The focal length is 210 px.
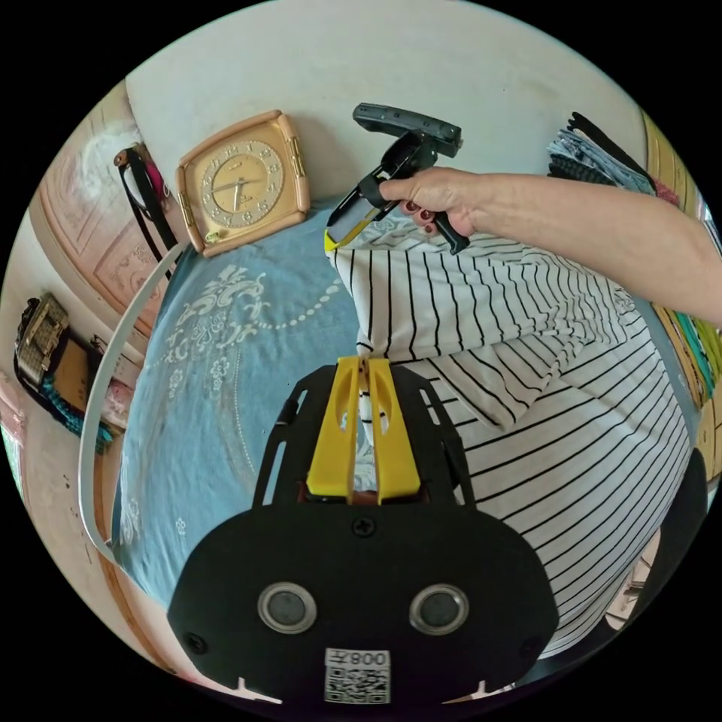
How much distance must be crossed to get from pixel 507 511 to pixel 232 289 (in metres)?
0.575

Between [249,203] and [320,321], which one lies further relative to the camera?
[249,203]

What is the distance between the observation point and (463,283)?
0.271 meters

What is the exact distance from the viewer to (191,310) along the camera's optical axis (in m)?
0.392

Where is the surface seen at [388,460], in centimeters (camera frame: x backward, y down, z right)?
(-6.9, 3.2, 0.9)

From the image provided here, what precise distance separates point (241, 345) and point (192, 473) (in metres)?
0.207

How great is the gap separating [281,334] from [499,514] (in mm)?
345

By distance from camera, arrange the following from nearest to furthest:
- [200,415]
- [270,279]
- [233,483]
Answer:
[233,483] < [200,415] < [270,279]

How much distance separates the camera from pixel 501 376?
7.85 inches

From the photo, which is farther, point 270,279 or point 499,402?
point 270,279

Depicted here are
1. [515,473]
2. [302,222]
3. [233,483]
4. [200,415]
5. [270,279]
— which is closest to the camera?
[515,473]

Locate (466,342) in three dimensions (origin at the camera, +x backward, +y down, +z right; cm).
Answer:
(-22.4, -2.9, 11.8)

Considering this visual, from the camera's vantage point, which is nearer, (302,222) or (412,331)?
(412,331)

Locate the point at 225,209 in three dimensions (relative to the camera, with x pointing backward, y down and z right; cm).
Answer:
(-44.5, -47.5, -41.4)

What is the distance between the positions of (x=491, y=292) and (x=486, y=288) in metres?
0.011

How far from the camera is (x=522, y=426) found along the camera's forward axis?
17.8cm

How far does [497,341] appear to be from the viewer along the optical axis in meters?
0.218

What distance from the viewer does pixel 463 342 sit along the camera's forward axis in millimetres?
224

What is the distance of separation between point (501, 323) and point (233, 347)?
0.390 meters

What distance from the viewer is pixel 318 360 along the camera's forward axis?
265mm

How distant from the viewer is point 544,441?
0.165 metres

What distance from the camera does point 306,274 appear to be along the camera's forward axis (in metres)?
0.360

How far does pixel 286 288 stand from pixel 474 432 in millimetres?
361
